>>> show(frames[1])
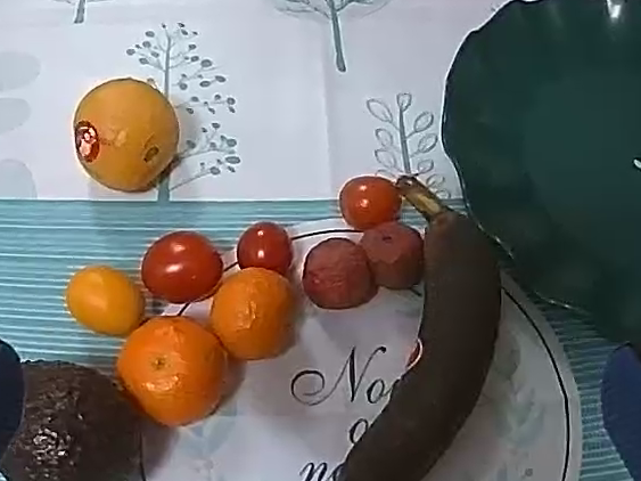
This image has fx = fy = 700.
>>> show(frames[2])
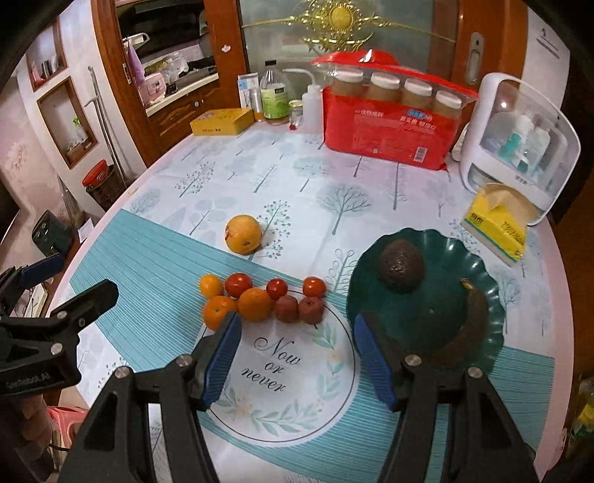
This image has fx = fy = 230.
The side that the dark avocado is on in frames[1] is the left.
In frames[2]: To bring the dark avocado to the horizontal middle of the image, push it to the left.
